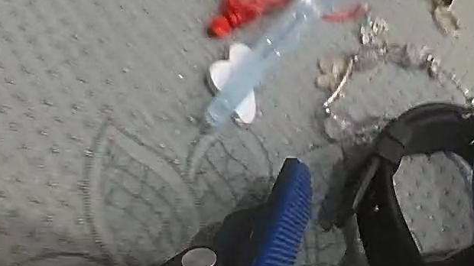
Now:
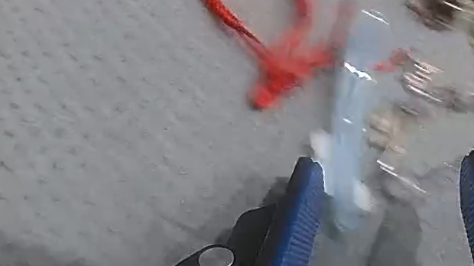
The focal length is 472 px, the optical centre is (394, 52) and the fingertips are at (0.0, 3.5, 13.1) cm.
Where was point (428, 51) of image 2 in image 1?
[385, 11]
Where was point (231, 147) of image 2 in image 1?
[183, 68]
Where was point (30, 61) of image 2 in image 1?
out of view
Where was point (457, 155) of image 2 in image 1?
[398, 110]
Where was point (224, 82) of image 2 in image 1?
[185, 10]
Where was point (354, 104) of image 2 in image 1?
[306, 46]
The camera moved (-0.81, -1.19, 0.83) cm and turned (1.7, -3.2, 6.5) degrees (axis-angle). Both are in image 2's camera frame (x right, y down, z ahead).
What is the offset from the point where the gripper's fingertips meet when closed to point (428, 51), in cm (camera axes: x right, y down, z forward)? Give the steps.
Same point in image 1: (385, 11)
Lens distortion: small
Corrected for the turn = (385, 11) rotated by (-1.7, 3.2, -6.5) degrees = (408, 25)
Shift in y = 25 - 51 = -26 px
Pixels from centre = 25 - 52 = -27 px
Depth = (focal length * move down - pixels from centre * move ahead) / shift = (472 * (-1.19) - (-27) * 0.83) / (-26) = (-561.68 - (-22.41)) / (-26) = -539.27 / (-26) = 20.7 cm
Right of the camera = (x - centre x) * depth / focal length = (428 - 394) * 20.7 / 472 = 1.5 cm
Down from the camera = (y - centre y) * depth / focal length = (51 - 52) * 20.7 / 472 = 0.0 cm
Offset = (right, down, depth) - fingertips = (1.5, 0.0, 20.7) - (0.0, 3.5, 13.1) = (1.5, -3.5, 7.6) cm
Between the fingers? no
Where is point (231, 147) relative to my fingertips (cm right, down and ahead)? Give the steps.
Same point in image 1: (183, 68)
Lens distortion: large, but it has little effect on this depth
Corrected for the turn = (183, 68) rotated by (-1.7, 3.2, -6.5) degrees = (217, 103)
Shift in y = 103 - 147 = -44 px
Pixels from centre = 103 - 52 = 51 px
Depth = (focal length * move down - pixels from centre * move ahead) / shift = (472 * (-1.19) - 51 * 0.83) / (-44) = (-561.68 - 42.33) / (-44) = -604.01 / (-44) = 13.7 cm
Right of the camera: about -5.0 cm
Down from the camera: about 2.9 cm
Offset = (right, down, depth) - fingertips = (-5.0, 2.9, 13.7) - (0.0, 3.5, 13.1) = (-5.0, -0.6, 0.6) cm
Between the fingers? maybe
